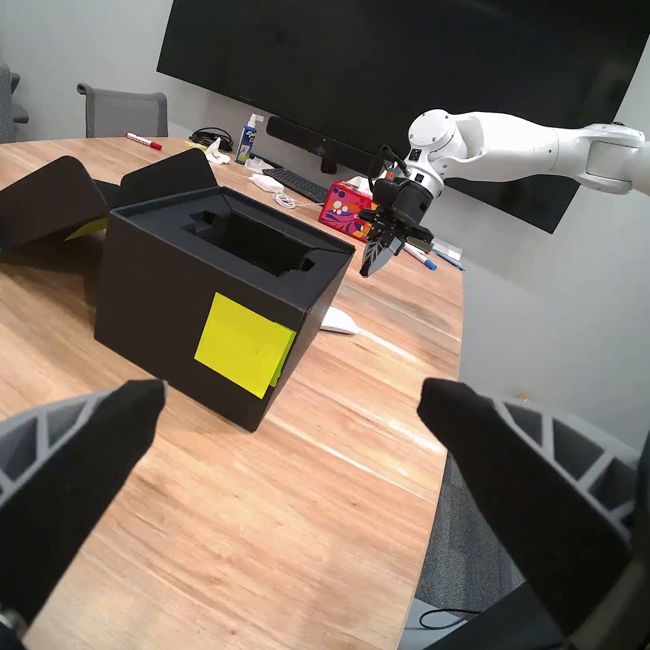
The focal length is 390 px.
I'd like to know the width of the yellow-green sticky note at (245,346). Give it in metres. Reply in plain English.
To grasp the yellow-green sticky note at (245,346), the gripper must open about 0.08 m.

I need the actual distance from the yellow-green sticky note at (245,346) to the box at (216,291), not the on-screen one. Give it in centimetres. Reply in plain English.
Between the yellow-green sticky note at (245,346) and the box at (216,291), the distance is 6 cm.

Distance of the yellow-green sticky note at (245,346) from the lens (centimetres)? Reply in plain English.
The yellow-green sticky note at (245,346) appears at a camera distance of 35 cm.

